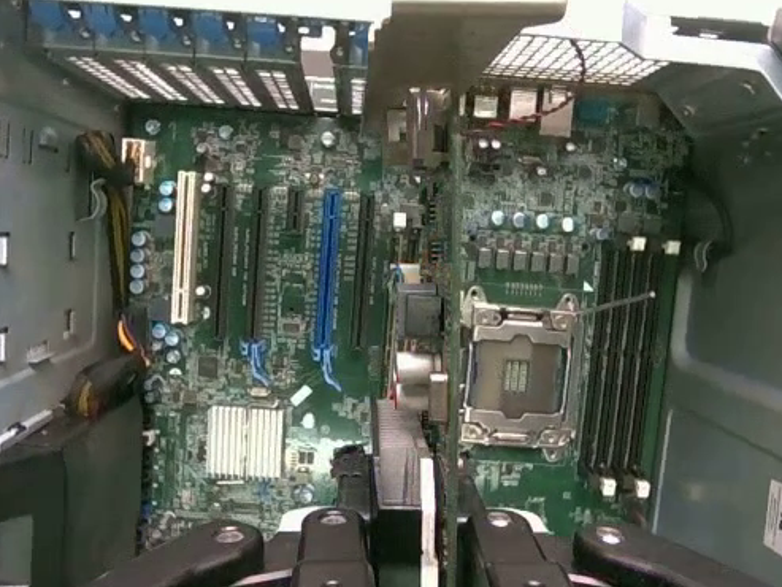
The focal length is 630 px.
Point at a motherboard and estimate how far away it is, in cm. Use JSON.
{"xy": [316, 273], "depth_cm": 36.5}
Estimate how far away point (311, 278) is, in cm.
36.5
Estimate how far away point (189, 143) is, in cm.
35.7
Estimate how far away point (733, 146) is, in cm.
32.0
